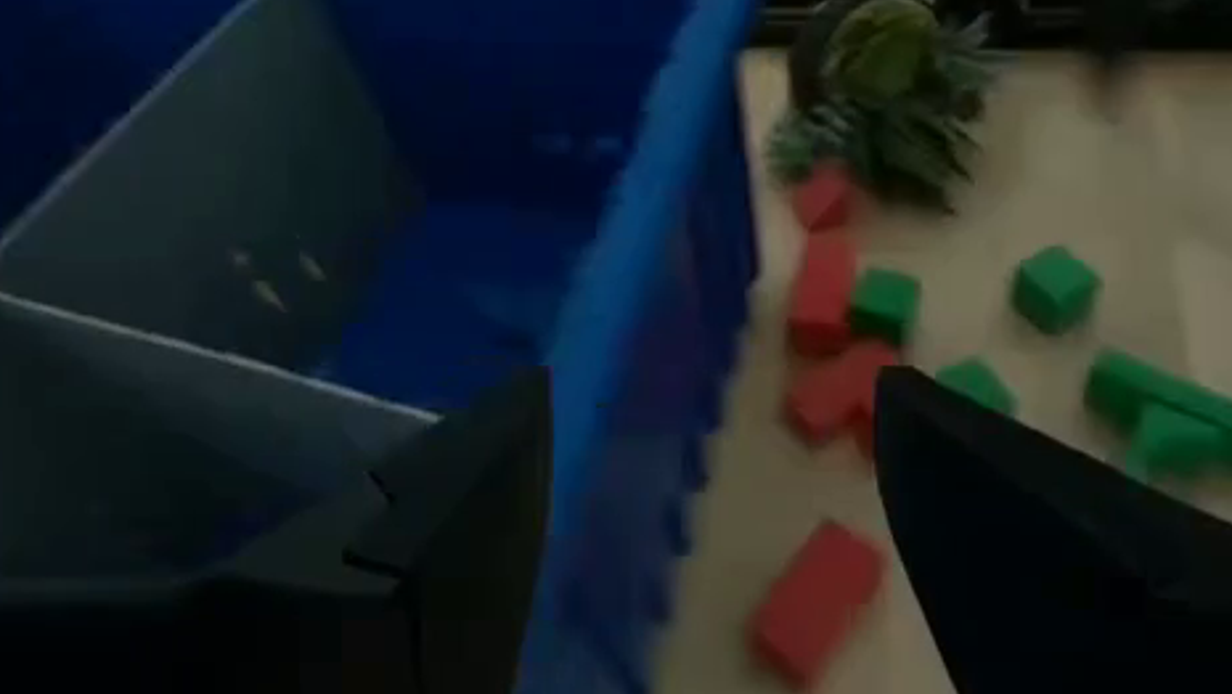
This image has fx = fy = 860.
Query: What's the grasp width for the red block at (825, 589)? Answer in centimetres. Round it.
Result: I'd estimate 3 centimetres.
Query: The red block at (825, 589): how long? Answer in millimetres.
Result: Around 62 millimetres, longest side.
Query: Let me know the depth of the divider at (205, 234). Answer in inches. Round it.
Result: Close to 16 inches.
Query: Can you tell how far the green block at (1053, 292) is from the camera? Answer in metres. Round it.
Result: Approximately 0.43 metres.
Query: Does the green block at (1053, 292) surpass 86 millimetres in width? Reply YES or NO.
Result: NO
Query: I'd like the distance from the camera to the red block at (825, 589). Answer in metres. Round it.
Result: It's roughly 0.35 metres from the lens.
